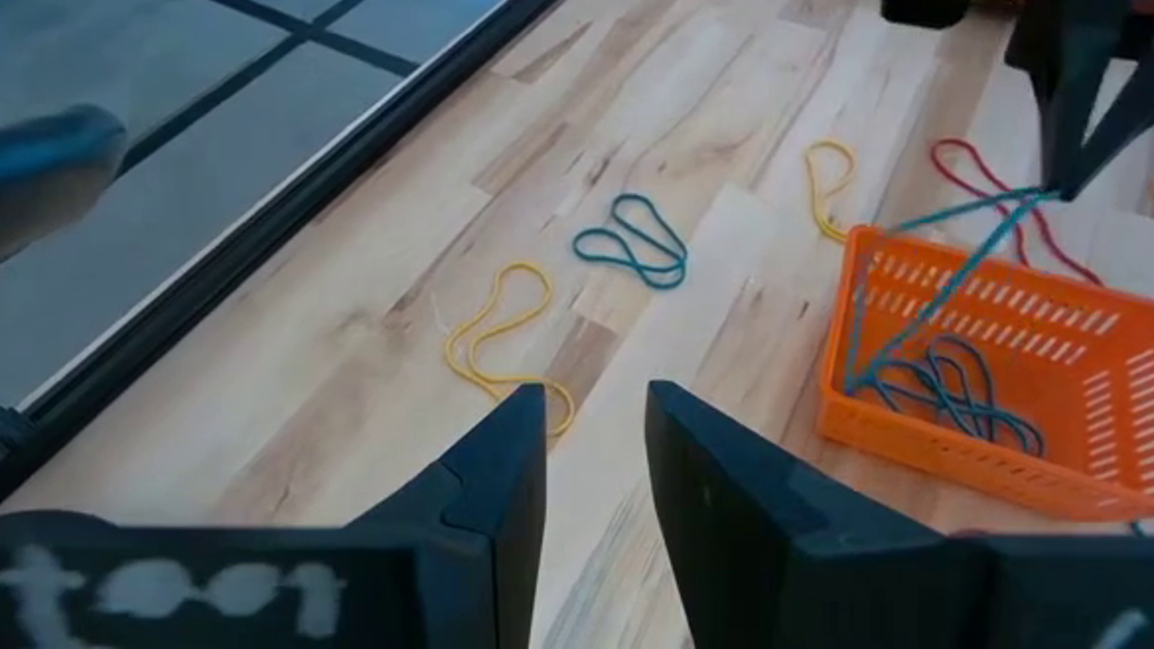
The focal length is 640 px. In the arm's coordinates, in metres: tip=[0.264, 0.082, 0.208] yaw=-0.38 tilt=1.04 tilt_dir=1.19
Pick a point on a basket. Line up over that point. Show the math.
Basket: at (1072, 340)
Where the gripper would land: below the image
Gap right in the image: about 0.270 m
Gap up in the image: about 0.142 m
Image right, in the arm's axes = (cos(yaw), sin(yaw)) = (cos(-0.38), sin(-0.38)) = (0.929, -0.371)
Image up, in the arm's axes = (-sin(yaw), cos(yaw)) = (0.371, 0.929)
Move = gap right * image right + gap up * image up = 0.270 * (0.929, -0.371) + 0.142 * (0.371, 0.929) = (0.304, 0.032) m
Target = tip + move = (0.264, 0.082) + (0.304, 0.032) = (0.568, 0.114) m
Distance to move = sqrt(0.304^2 + 0.032^2) = 0.306 m
Lined up before moving (within 0.02 m)? 0.306 >= 0.02, so no
